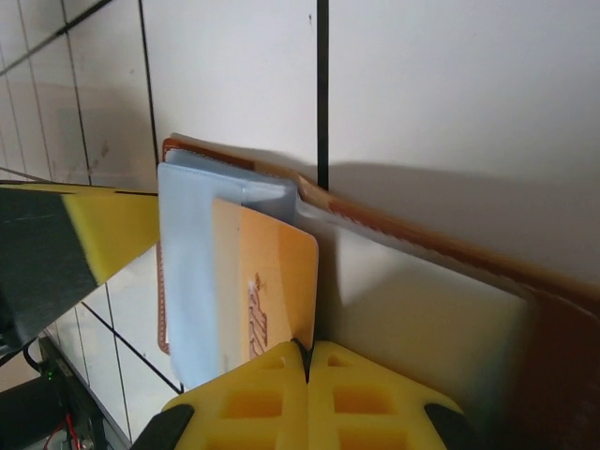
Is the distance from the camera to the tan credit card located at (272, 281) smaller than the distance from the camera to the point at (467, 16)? nope
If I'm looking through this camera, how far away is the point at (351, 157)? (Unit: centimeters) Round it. around 9 centimeters
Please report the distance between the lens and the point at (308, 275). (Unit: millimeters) around 90 millimeters
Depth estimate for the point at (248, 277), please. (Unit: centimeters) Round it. around 11 centimeters
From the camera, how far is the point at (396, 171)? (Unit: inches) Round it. around 3 inches
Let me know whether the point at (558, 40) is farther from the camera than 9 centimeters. nope
